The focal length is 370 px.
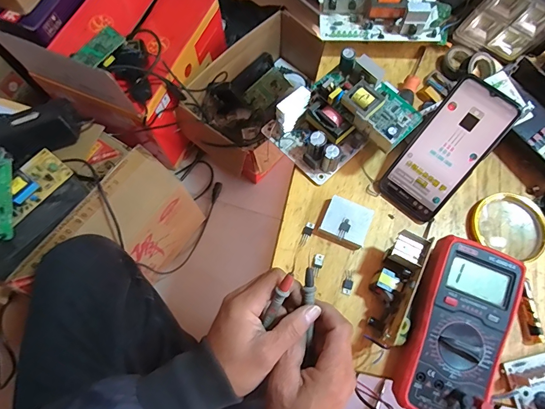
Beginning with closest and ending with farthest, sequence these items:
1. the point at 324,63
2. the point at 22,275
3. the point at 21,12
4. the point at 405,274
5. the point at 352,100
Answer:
the point at 405,274, the point at 352,100, the point at 324,63, the point at 22,275, the point at 21,12

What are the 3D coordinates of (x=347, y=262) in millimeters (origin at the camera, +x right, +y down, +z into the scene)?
(89, 68, 426)

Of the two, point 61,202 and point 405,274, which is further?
point 61,202

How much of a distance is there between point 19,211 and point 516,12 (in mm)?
790

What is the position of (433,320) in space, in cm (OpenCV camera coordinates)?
(16.3, 11.7, 36.0)

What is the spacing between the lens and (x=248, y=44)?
39.26 inches

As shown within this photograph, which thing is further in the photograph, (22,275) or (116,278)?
(22,275)

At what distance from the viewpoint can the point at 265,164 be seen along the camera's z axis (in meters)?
0.927

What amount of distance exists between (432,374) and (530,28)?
44.7 centimetres

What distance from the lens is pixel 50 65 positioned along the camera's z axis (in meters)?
0.802

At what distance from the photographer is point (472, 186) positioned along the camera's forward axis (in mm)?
451

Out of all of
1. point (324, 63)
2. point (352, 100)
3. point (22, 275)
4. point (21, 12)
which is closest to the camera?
point (352, 100)

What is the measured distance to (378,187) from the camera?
17.66 inches

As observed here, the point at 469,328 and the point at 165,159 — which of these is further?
the point at 165,159

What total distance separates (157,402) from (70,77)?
28.46 inches

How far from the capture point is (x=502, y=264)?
36.6 centimetres

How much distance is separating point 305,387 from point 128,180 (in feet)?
1.645

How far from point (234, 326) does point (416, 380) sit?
18.7cm

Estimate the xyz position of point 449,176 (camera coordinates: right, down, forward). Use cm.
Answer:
(20.7, -3.3, 41.5)

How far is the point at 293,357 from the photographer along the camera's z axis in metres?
0.338

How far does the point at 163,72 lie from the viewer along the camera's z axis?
0.839 metres

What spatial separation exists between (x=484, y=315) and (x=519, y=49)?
376mm

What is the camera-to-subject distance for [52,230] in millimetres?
632
